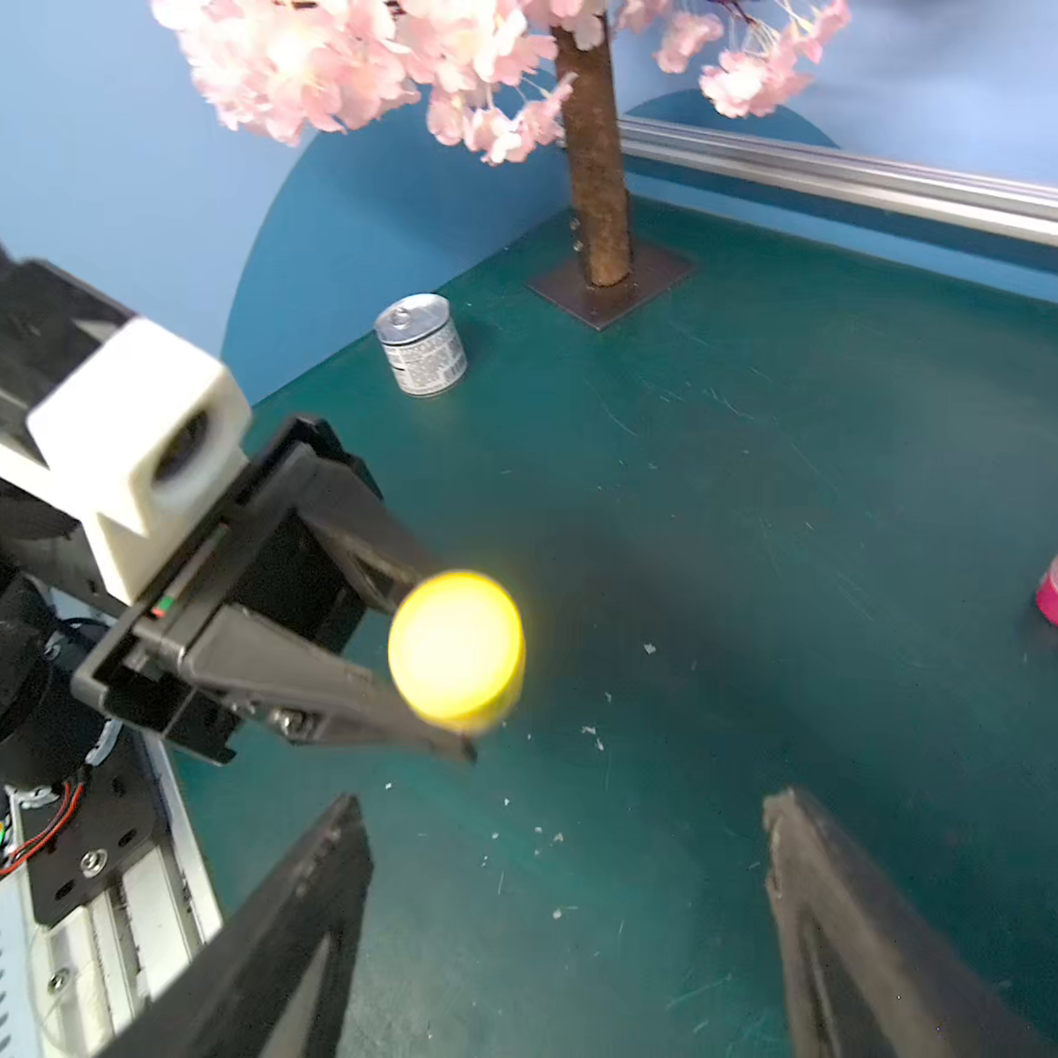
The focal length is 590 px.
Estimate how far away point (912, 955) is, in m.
0.064
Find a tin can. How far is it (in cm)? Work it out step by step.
Pixel: (417, 328)
Edge pixels: (405, 297), (437, 393)
Apparent size = √((437 - 405)² + (393 - 297)²) = 101 px
Real size ≈ 9.8 cm
Distance = focal length · real size / apparent size = 590 · 9.8 / 101 = 57.2 cm
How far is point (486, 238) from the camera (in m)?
0.770
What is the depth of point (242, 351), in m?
0.649
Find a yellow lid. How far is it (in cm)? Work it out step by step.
Pixel: (458, 641)
Edge pixels: (388, 642), (523, 656)
Apparent size = √((523 - 388)² + (656 - 642)²) = 136 px
Real size ≈ 3.4 cm
Distance = focal length · real size / apparent size = 590 · 3.4 / 136 = 14.8 cm
